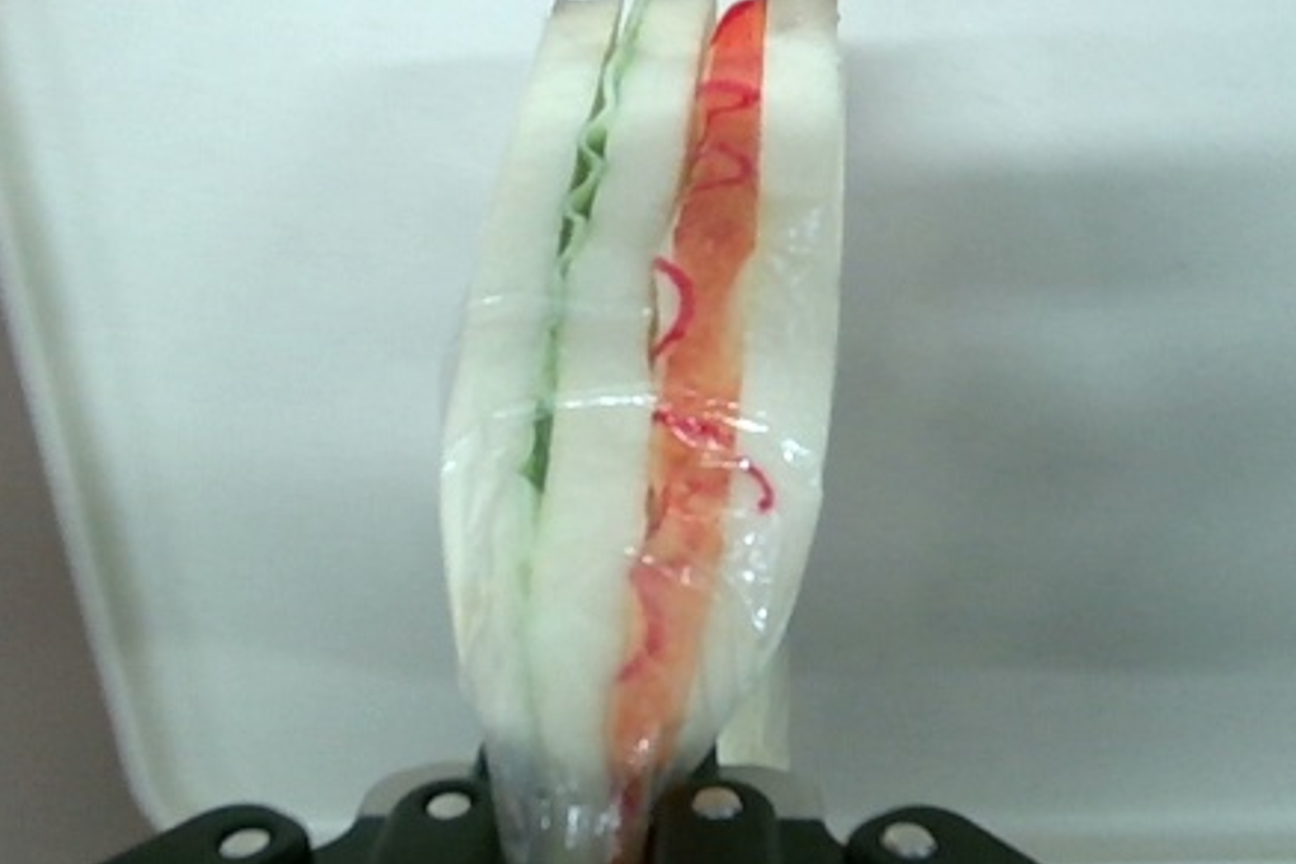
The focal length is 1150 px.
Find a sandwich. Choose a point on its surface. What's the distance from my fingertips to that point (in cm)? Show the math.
Where the fingertips would meet: at (618, 714), depth ≈ 16.3 cm
Sandwich: at (637, 454), depth ≈ 12.9 cm
Ahead = object depth - fingertip depth = 12.9 - 16.3 = -3.4 cm
Right of the fingertips ≈ 0.5 cm
Down from the fingertips ≈ -4.0 cm
Total distance = √(ahead² + right² + down²) = √((-3.4)² + 0.5² + (-4.0)²) = 5.3 cm
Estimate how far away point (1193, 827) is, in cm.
30.2
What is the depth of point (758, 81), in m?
0.17
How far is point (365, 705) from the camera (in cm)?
30.7
